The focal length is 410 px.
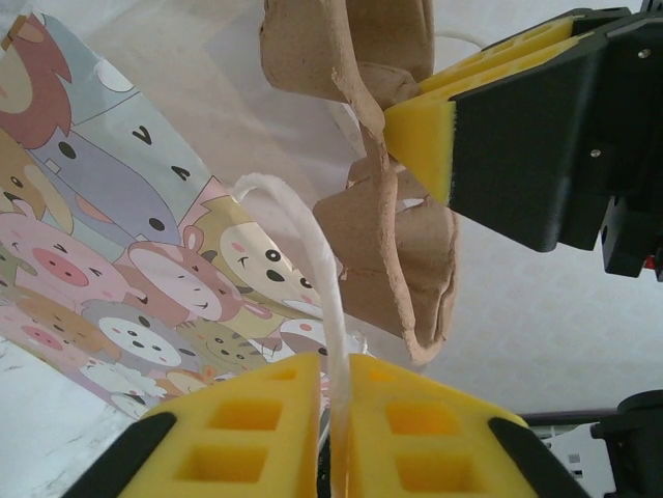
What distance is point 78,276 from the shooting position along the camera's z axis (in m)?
0.189

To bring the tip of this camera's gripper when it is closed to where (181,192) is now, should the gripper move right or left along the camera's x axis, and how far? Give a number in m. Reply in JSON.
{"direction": "left", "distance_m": 0.049}

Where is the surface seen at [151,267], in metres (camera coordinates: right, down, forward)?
(-0.074, 0.008, 0.167)

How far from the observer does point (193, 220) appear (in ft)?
0.459

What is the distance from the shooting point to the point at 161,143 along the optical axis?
12.1 centimetres

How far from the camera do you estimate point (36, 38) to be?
106 mm

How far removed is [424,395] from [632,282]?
60.6 centimetres

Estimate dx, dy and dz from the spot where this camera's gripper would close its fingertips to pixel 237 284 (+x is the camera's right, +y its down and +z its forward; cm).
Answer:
(-3.8, -1.5, 6.7)

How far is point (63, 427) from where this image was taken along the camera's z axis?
11.93 inches

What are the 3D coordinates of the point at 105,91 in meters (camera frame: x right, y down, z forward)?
(-0.062, -0.043, 0.112)

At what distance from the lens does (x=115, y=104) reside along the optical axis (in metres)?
0.114

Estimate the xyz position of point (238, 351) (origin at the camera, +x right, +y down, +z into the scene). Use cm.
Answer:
(-4.6, 5.2, 20.3)

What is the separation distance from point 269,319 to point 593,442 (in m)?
0.266

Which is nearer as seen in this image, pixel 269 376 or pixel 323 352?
pixel 269 376

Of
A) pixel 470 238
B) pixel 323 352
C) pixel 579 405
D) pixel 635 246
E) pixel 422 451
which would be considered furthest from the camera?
pixel 579 405

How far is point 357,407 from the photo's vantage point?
6.8 cm

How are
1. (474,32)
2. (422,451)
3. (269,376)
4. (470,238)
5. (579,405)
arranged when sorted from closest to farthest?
1. (422,451)
2. (269,376)
3. (474,32)
4. (470,238)
5. (579,405)

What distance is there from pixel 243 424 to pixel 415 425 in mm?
31

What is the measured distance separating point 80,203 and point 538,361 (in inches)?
27.19

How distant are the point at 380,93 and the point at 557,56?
0.057 metres

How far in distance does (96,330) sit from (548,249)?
0.231 m

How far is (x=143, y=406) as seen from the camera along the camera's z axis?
0.315 metres

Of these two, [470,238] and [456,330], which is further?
[456,330]

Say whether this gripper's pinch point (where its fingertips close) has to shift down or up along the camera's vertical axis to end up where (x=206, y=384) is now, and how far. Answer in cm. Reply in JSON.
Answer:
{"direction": "down", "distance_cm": 5.4}

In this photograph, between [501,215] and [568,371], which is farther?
[568,371]

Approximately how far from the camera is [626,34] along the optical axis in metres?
0.098

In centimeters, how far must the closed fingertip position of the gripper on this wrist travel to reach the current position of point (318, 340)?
8.3
